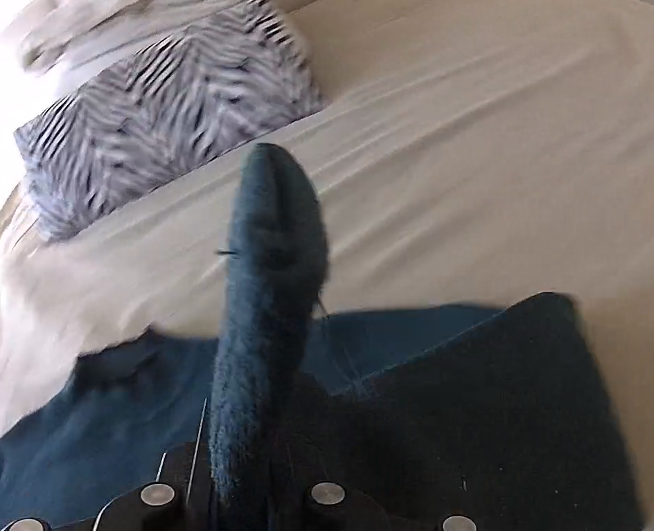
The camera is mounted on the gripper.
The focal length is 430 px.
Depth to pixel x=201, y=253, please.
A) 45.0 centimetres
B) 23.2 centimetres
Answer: A)
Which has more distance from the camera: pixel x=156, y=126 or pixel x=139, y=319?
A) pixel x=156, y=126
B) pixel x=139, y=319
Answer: A)
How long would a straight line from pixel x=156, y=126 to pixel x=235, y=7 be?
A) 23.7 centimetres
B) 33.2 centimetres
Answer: A)
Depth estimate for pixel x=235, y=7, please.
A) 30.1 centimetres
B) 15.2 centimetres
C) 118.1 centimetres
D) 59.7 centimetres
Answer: D)
